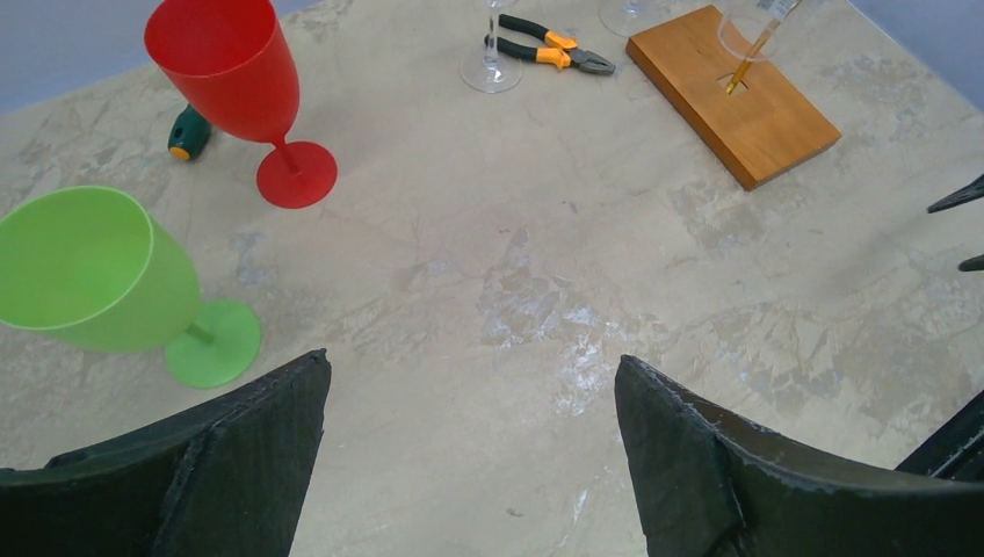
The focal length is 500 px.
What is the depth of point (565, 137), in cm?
50.6
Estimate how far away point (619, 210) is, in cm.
47.6
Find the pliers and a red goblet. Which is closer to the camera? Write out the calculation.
Pliers: at (562, 55), depth ≈ 52.9 cm
Red goblet: at (214, 40), depth ≈ 34.8 cm
Depths: 34.8 < 52.9
Closer to the camera: red goblet
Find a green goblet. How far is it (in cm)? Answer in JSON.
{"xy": [100, 293], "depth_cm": 31.3}
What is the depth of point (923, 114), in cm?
54.9
